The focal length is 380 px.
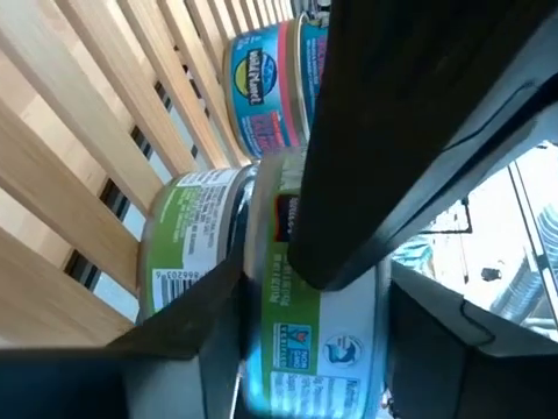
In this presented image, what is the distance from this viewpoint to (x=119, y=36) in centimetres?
12.2

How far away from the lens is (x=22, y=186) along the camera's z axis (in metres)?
0.088

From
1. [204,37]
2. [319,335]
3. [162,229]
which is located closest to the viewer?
[319,335]

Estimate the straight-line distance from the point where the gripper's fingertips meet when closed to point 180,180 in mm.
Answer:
62

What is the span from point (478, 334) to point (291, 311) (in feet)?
0.137

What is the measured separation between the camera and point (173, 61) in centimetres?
15.5

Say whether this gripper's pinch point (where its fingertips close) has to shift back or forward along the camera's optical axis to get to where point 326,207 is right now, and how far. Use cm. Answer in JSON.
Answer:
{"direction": "back", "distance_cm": 3.1}

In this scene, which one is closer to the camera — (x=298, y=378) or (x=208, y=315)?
(x=208, y=315)

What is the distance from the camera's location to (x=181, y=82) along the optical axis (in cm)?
16.3

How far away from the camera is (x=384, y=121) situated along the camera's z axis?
2.74 inches

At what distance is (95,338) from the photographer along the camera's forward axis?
0.111 meters

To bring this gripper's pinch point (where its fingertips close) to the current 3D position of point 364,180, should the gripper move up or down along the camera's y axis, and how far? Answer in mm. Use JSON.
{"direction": "up", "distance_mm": 24}

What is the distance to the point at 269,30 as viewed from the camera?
21.0 centimetres

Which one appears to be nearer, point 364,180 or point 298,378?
point 364,180

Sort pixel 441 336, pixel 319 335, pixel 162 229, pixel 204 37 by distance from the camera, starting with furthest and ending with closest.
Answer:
pixel 204 37
pixel 162 229
pixel 319 335
pixel 441 336

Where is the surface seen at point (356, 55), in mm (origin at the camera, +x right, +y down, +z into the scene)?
(15, -29, 72)

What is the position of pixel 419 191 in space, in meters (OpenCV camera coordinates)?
(0.026, -0.003, 0.070)

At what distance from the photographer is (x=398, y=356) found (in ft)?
0.272

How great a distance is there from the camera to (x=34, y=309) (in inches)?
3.60

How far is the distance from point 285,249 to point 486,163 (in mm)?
47

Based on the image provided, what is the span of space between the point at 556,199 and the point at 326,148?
11.770 feet

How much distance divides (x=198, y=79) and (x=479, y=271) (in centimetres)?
373.3

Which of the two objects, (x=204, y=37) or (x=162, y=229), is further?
(x=204, y=37)

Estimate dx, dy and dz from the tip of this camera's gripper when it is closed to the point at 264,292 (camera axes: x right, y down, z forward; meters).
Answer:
(-0.010, 0.002, -0.017)

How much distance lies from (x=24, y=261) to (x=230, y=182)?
6.9 cm

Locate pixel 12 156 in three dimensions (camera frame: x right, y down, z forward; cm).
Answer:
(-6.3, -1.3, 8.6)

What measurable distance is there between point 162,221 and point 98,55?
5.7 cm
